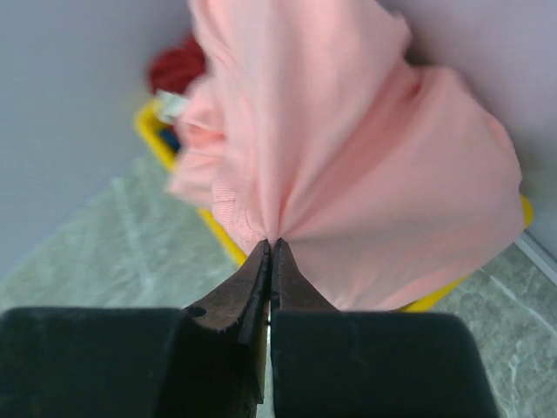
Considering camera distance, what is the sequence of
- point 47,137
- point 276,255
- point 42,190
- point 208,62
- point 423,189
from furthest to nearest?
point 42,190 > point 47,137 > point 208,62 > point 423,189 > point 276,255

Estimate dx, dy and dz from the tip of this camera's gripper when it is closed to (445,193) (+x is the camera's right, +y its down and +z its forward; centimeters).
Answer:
(10.6, -2.7, 6.6)

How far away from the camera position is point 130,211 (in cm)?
46.7

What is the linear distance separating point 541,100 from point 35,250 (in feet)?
2.01

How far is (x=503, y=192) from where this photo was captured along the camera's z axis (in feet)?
0.77

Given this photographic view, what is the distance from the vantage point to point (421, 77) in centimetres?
25.4

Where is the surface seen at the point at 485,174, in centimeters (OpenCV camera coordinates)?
(13.6, -2.2, 23.1)

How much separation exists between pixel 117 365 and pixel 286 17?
204 mm

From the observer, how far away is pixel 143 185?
1.541ft

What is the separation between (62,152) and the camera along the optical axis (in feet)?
1.30

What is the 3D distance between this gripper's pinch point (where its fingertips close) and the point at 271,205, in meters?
0.02

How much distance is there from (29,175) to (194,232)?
200mm

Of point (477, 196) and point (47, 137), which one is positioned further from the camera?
point (47, 137)

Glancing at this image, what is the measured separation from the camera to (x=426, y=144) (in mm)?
219

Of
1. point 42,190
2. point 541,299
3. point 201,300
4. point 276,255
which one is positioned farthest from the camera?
point 42,190

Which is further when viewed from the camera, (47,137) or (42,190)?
(42,190)

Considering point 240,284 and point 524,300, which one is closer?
point 240,284

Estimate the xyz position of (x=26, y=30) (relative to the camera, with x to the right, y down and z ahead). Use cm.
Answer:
(-21.4, -14.5, 28.0)

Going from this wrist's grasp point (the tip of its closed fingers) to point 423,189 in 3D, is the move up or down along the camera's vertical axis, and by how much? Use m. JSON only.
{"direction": "up", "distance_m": 0.029}

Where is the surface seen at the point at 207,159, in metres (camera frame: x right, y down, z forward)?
(-0.068, -0.041, 0.299)

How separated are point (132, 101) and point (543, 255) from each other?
1.583 ft

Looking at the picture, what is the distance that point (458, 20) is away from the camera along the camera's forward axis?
24.6cm

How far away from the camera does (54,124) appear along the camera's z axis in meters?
0.36

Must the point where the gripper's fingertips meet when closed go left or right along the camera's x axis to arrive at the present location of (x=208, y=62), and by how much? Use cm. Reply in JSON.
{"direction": "left", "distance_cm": 6.7}

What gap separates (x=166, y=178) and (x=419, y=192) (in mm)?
353

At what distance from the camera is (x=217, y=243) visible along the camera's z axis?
1.410 ft
